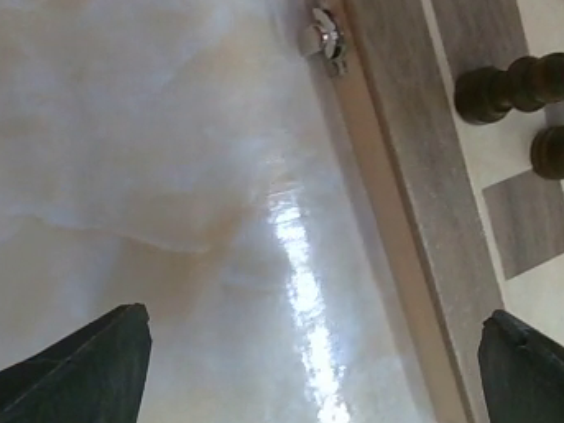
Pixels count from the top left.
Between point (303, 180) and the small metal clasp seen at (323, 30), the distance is 4.5 centimeters.
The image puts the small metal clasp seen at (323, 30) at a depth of 18.9 centimeters.
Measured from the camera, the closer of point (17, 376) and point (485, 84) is point (17, 376).
